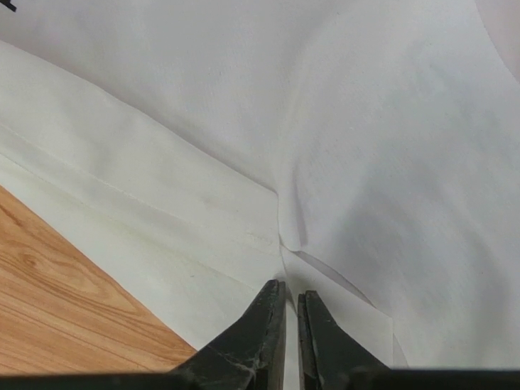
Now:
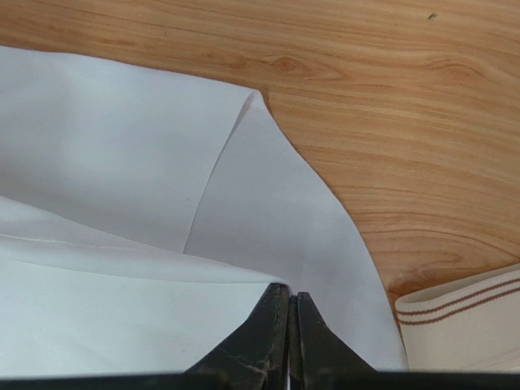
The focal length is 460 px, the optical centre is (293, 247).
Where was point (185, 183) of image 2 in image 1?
out of view
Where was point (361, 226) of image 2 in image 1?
out of view
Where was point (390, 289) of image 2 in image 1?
out of view
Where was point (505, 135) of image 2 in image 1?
out of view
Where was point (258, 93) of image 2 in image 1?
out of view
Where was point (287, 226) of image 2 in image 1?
out of view
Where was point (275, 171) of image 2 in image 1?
out of view
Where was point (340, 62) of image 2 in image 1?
out of view
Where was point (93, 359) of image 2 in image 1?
out of view
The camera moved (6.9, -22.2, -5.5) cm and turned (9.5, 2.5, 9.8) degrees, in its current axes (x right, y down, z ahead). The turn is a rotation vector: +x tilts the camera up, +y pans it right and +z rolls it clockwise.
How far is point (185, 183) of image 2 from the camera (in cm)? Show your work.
Same point in image 1: out of view, so can't triangulate
Depth by eye ~ 17.9 cm
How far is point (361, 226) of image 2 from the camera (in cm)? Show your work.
Same point in image 1: out of view, so can't triangulate
Depth by eye ~ 17.7 cm
